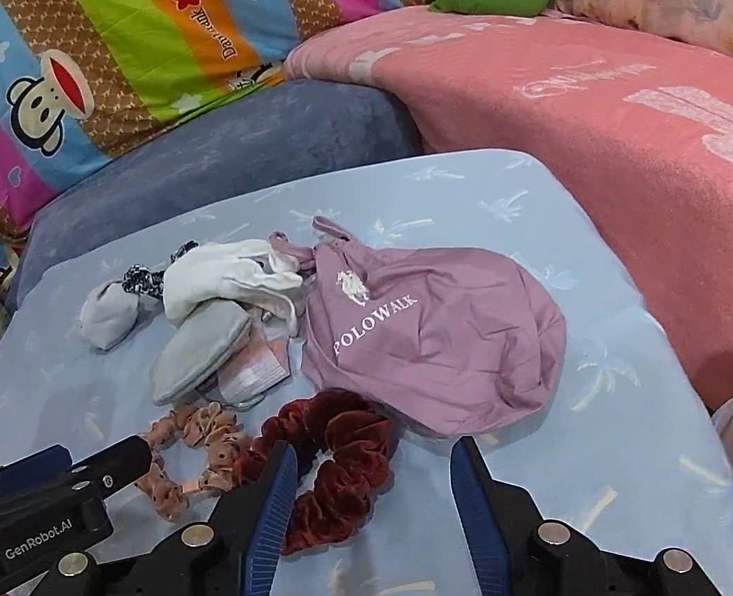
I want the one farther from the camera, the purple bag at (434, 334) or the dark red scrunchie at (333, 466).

the purple bag

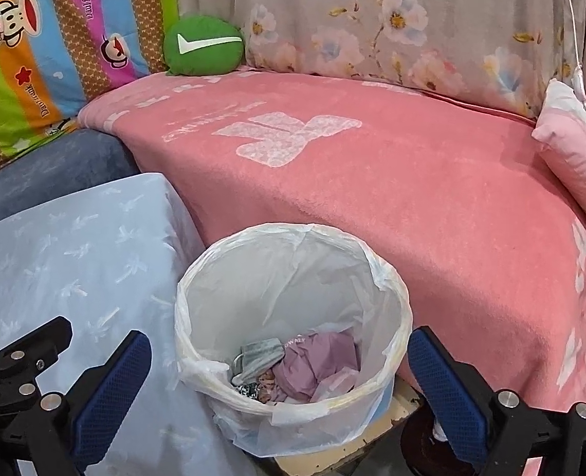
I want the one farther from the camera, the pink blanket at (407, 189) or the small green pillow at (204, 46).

the small green pillow

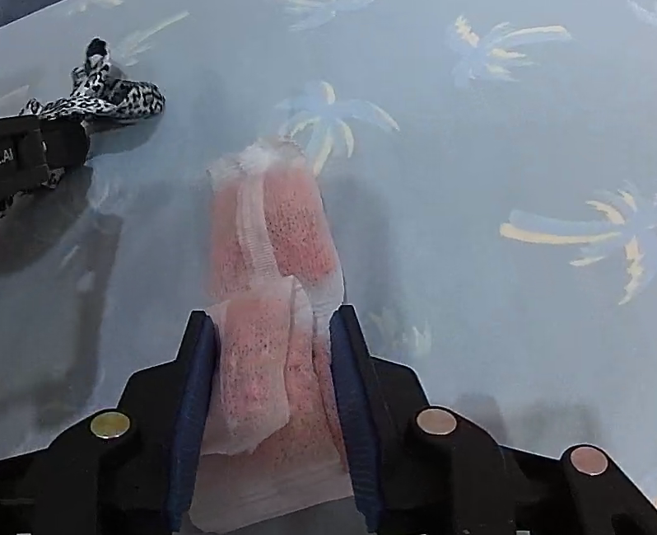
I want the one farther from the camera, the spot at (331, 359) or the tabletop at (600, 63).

the tabletop at (600, 63)

